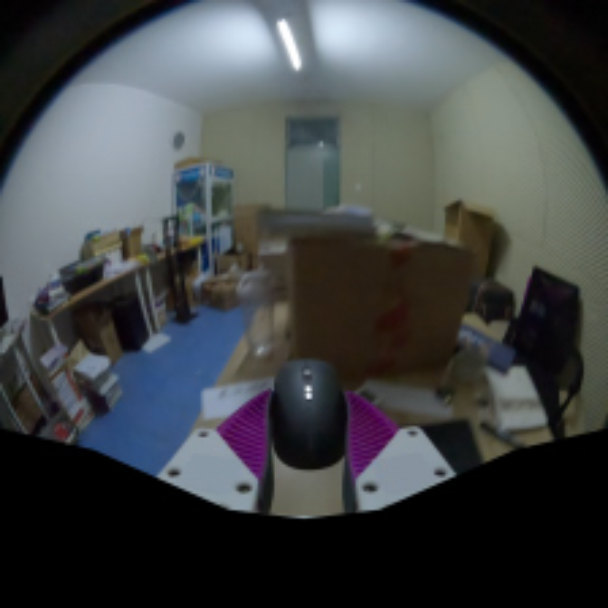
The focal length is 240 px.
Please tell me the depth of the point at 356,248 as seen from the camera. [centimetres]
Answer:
About 41.0 cm.
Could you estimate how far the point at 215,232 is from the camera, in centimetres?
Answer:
The depth is 308.1 cm.
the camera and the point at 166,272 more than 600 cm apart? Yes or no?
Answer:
No
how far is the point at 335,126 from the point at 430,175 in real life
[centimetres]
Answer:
Looks like 170.2 cm.
